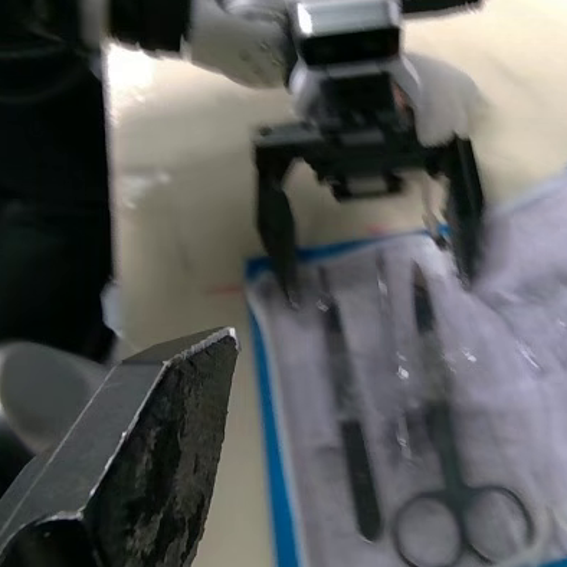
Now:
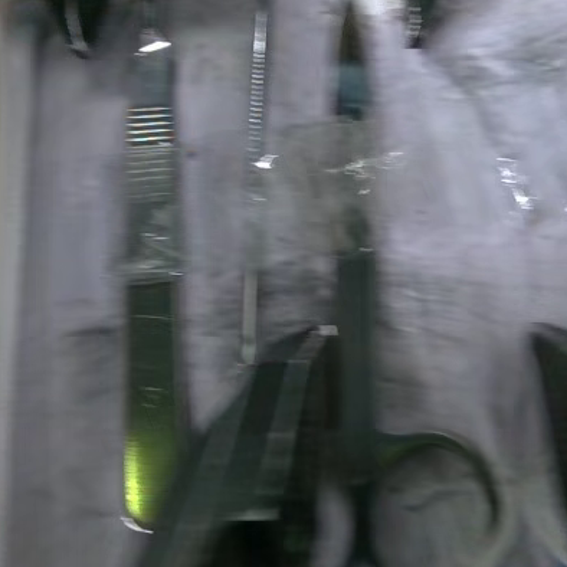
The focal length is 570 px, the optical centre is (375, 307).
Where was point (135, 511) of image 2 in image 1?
[358, 533]
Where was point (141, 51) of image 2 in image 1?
[319, 297]
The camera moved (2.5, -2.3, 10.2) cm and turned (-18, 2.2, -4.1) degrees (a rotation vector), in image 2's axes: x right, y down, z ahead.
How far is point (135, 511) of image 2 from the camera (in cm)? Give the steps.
In image 1: (358, 533)
Lens distortion: small
Without the rotation = (358, 533) rotated by (18, -2.2, 4.1) degrees = (329, 341)
Parallax in x = 329 - 135 = 194 px
Pixels from centre = 329 - 375 = -46 px
Depth = (focal length · move right - pixels from centre · move ahead) / parallax = (570 · 2.5 - (-46) · 10.2) / 194 = (1425 - (-469.2)) / 194 = 1894.2 / 194 = 9.8 cm
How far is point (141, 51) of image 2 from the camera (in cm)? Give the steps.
In image 1: (319, 297)
Lens distortion: small
Without the rotation = (319, 297) rotated by (18, -2.2, 4.1) degrees = (300, 105)
Parallax in x = 300 - 141 = 159 px
Pixels from centre = 300 - 375 = -75 px
Depth = (focal length · move right - pixels from centre · move ahead) / parallax = (570 · 2.5 - (-75) · 10.2) / 159 = (1425 - (-765)) / 159 = 2190 / 159 = 13.8 cm
